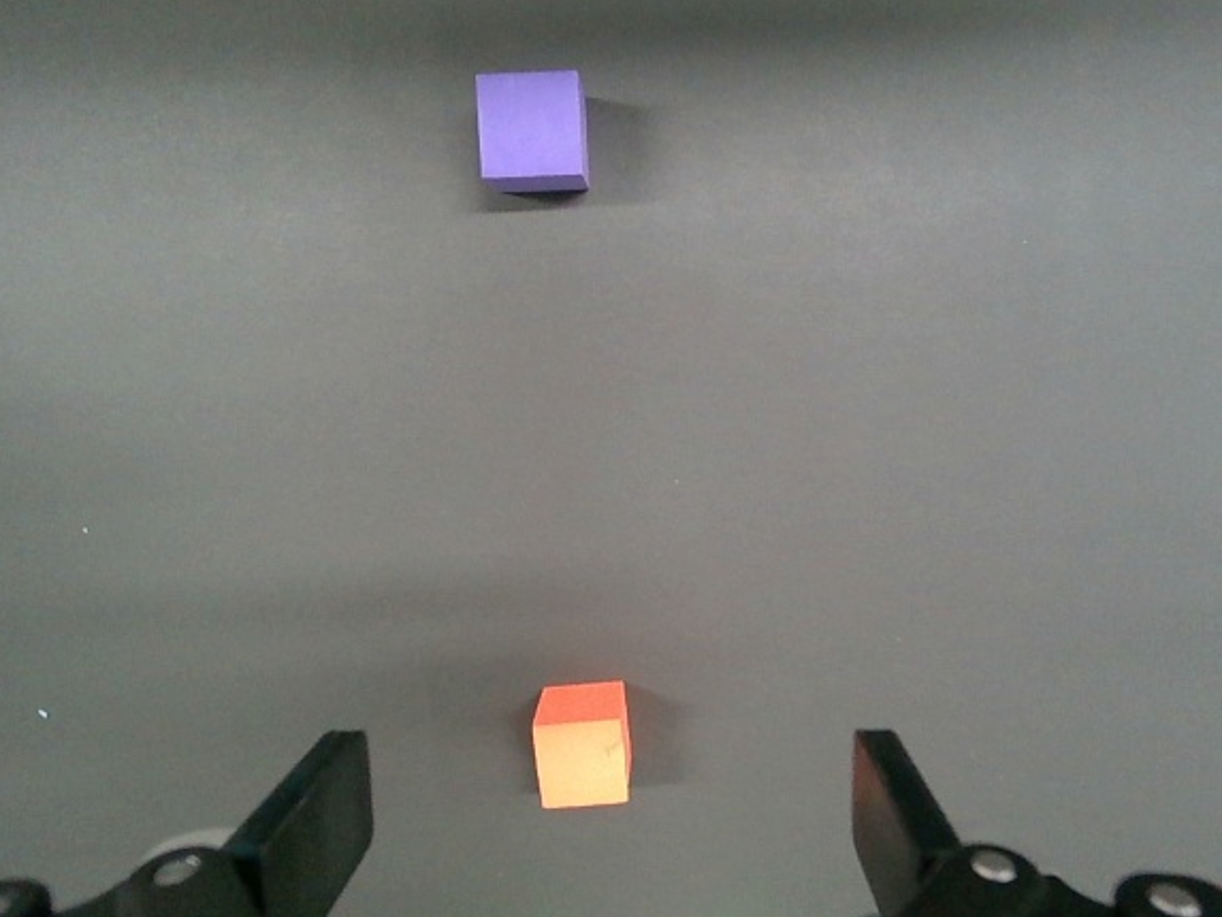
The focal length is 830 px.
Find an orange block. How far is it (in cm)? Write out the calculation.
Position in the image: (583, 745)
Edge pixels: (577, 683), (587, 806)
Span in the image = sqrt((587 - 577)^2 + (806 - 683)^2) = 123 px
True span ≈ 8.5 cm
Depth = focal length * true span / span in the image = 830 * 8.5 / 123 = 57.4 cm
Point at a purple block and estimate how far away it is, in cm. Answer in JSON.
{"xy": [532, 126], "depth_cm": 49.3}
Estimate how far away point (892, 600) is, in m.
0.604
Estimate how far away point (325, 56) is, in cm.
54.0
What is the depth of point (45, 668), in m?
0.614
